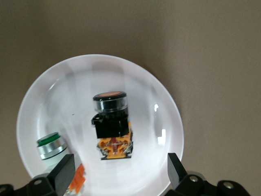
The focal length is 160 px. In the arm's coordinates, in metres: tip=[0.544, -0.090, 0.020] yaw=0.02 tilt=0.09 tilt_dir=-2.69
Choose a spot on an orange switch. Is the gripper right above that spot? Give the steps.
Orange switch: pixel (110, 124)
Spot straight below the gripper: (121, 156)
Gap right in the picture ~ -0.008 m
Gap up in the picture ~ 0.035 m
Picture right, in the arm's axes = (cos(yaw), sin(yaw)) = (cos(0.02), sin(0.02)) = (1.000, 0.020)
Picture up, in the arm's axes = (-sin(yaw), cos(yaw)) = (-0.020, 1.000)
Move = gap right * picture right + gap up * picture up = -0.008 * (1.000, 0.020) + 0.035 * (-0.020, 1.000) = (-0.009, 0.035) m
Target = tip + move = (0.544, -0.090) + (-0.009, 0.035) = (0.535, -0.055) m
Length of the move = sqrt((-0.009)**2 + 0.035**2) = 0.036 m
Lined up (within 0.02 m)? 0.036 >= 0.02, so no
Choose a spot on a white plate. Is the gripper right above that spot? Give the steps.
White plate: pixel (163, 102)
Spot straight below the gripper: (121, 156)
Gap right in the picture ~ 0.045 m
Gap up in the picture ~ 0.053 m
Picture right, in the arm's axes = (cos(yaw), sin(yaw)) = (cos(0.02), sin(0.02)) = (1.000, 0.020)
Picture up, in the arm's axes = (-sin(yaw), cos(yaw)) = (-0.020, 1.000)
Move = gap right * picture right + gap up * picture up = 0.045 * (1.000, 0.020) + 0.053 * (-0.020, 1.000) = (0.044, 0.054) m
Target = tip + move = (0.544, -0.090) + (0.044, 0.054) = (0.588, -0.036) m
Length of the move = sqrt(0.044**2 + 0.054**2) = 0.070 m
Lined up (within 0.02 m)? 0.070 >= 0.02, so no
